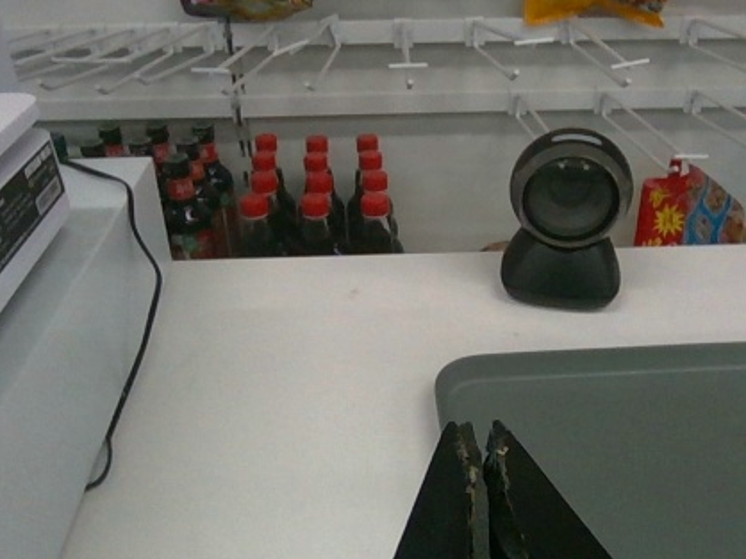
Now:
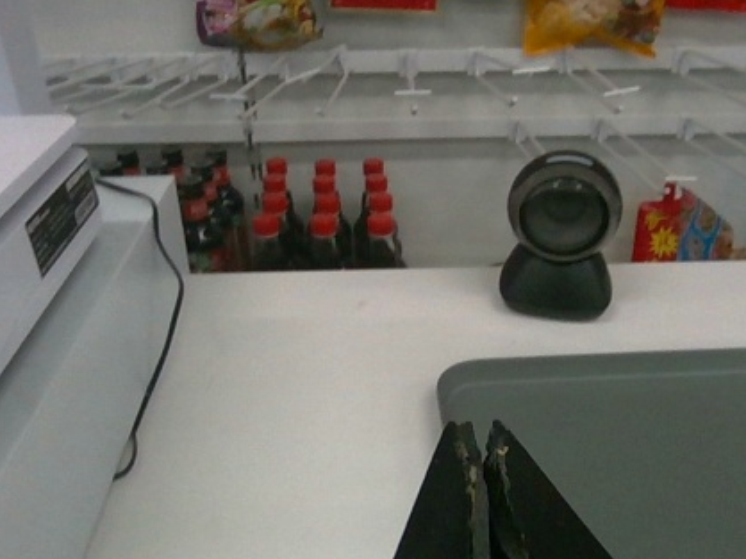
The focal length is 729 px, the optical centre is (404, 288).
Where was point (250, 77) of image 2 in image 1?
[237, 49]
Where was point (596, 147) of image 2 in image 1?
[600, 122]
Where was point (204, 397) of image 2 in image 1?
[186, 396]
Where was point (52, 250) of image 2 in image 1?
[8, 245]
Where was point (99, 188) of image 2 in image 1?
[67, 172]
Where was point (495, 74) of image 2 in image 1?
[494, 45]
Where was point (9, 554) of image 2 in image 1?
out of view
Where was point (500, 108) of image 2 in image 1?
[500, 81]
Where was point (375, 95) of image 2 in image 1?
[369, 68]
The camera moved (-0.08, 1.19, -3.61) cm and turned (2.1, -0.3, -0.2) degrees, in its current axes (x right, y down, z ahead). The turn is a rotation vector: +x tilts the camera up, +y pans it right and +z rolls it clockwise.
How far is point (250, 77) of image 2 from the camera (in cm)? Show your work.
Same point in image 1: (237, 49)
Lens distortion: small
Without the rotation = (237, 49) rotated by (-2.1, 0.3, 0.2) degrees = (244, 78)
Shift in x = 244 - 250 = -6 px, too small to triangulate
Depth ≈ 99.0 cm
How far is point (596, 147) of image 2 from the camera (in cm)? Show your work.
Same point in image 1: (600, 122)
Lens distortion: small
Without the rotation = (600, 122) rotated by (-2.1, 0.3, 0.2) degrees = (603, 150)
Shift in x = 603 - 596 = 7 px, too small to triangulate
Depth ≈ 108.6 cm
